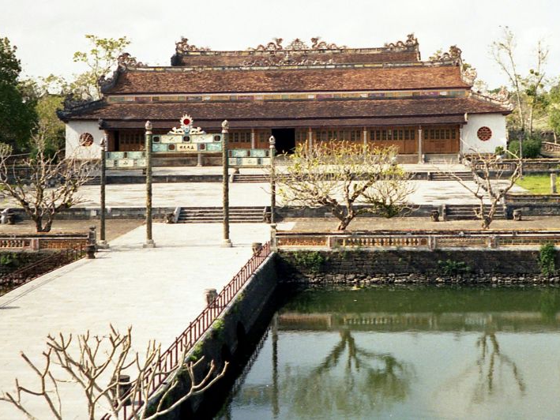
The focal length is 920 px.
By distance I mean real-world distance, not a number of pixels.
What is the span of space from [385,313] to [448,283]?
397 centimetres

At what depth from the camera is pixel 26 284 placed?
26298 millimetres

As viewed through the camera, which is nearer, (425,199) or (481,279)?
(481,279)

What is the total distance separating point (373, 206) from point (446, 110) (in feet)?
78.9

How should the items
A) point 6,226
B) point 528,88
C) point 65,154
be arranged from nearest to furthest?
1. point 6,226
2. point 65,154
3. point 528,88

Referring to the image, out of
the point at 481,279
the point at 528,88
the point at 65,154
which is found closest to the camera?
the point at 481,279

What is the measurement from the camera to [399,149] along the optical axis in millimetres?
59109

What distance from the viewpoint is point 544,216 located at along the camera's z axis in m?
39.5

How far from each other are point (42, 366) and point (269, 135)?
42971 mm

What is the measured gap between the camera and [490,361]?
23.6 metres

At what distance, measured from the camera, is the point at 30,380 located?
1671 centimetres

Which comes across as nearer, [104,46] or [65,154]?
[65,154]

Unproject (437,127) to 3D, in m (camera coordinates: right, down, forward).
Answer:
(10.11, -5.31, 59.11)

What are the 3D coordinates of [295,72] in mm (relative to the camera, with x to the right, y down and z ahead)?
(1050, -9641, 64367)

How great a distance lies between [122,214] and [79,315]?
18.9 metres

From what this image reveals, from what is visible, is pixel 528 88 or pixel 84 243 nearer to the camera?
pixel 84 243

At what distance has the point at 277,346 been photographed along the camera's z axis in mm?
25080

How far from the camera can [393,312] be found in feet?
95.7

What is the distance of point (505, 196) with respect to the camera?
1622 inches

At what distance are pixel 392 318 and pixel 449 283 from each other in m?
4.36

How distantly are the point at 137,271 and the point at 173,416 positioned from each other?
1229 centimetres

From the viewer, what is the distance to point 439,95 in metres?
60.9

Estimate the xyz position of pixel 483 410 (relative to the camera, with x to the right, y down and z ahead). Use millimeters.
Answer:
(4352, 4276, 19611)
